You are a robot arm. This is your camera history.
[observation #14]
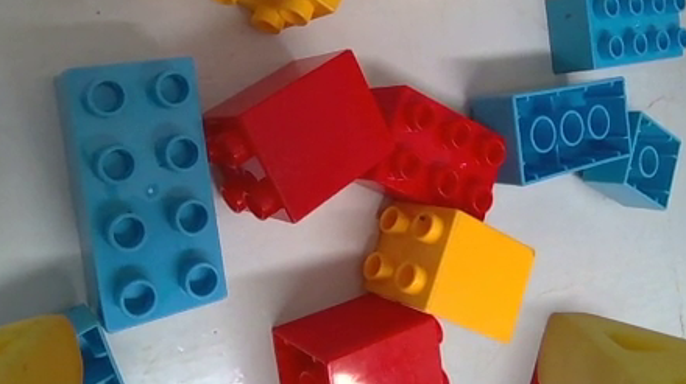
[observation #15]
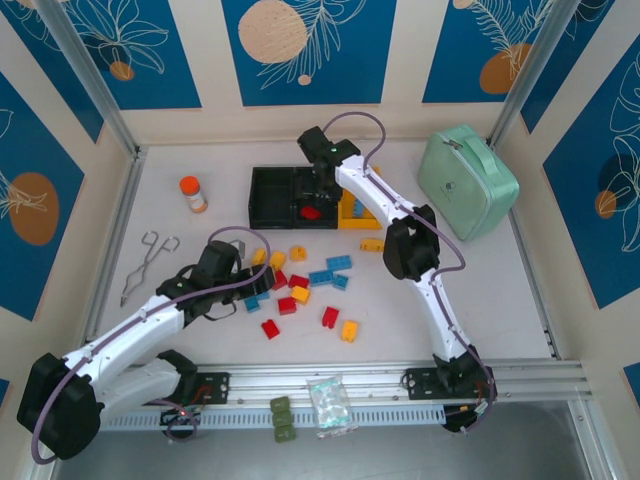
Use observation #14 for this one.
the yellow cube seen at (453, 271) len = 5 cm
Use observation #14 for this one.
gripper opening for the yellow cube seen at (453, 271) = 3 cm
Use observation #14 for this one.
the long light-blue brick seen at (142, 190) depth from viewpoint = 15 cm
